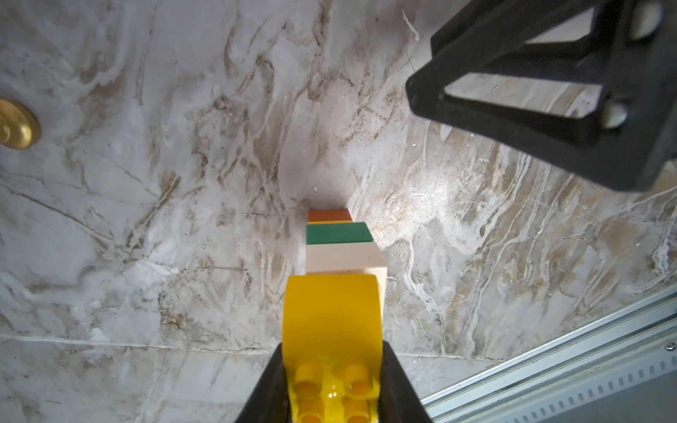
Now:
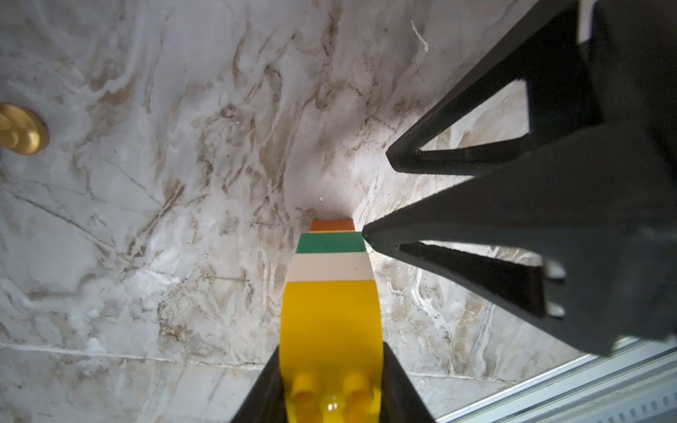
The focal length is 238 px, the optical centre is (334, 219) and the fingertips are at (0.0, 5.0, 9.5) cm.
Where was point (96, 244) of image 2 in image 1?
[94, 237]
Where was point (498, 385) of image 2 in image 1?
[486, 363]
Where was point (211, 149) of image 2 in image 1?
[205, 142]
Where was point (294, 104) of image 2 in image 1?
[287, 95]
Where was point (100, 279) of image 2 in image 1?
[100, 271]
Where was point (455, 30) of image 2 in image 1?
[445, 18]
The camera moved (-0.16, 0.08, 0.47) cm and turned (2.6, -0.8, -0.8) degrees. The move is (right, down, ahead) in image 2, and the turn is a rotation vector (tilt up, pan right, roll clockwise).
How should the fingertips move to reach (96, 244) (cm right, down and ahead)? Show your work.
In image 1: (94, 237)
Lens distortion: small
Without the rotation = (94, 237) rotated by (-2.6, 0.8, 0.8) degrees = (99, 244)
Parallax in x = 99 - 96 = 3 px, too small to triangulate
Depth by eye ≈ 18.8 cm
Right of the camera ≈ -18.9 cm
Down from the camera ≈ 1.8 cm
Offset = (right, down, depth) - fingertips = (-18.9, 1.8, 18.8) - (0.0, 5.0, 9.5) = (-18.9, -3.2, 9.3) cm
Between the fingers? no
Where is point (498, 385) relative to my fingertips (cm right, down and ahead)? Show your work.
In image 1: (486, 363)
Lens distortion: small
Without the rotation = (486, 363) rotated by (-2.6, 0.8, 0.8) degrees = (493, 382)
Parallax in x = 493 - 498 = -5 px, too small to triangulate
Depth by eye ≈ 24.7 cm
Right of the camera ≈ 17.1 cm
Down from the camera ≈ 16.1 cm
Offset = (right, down, depth) - fingertips = (17.1, 16.1, 24.7) - (0.0, 5.0, 9.5) = (17.1, 11.1, 15.2) cm
Between the fingers? no
